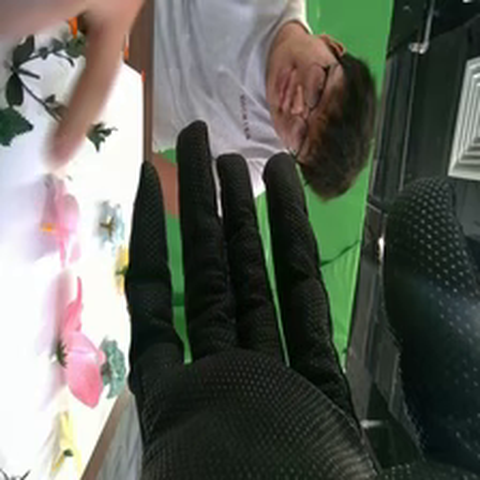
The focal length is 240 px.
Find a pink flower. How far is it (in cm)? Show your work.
Pixel: (82, 363)
Endpoints: (58, 351), (91, 341)
Size in pixels = √((91 − 58)² + (351 − 341)²) = 34 px
Actual size ≈ 3.3 cm
Depth = focal length × actual size ÷ size in pixels = 240 × 3.3 ÷ 34 = 23.3 cm
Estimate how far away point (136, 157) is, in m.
0.42
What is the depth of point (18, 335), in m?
0.20
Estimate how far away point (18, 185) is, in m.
0.19
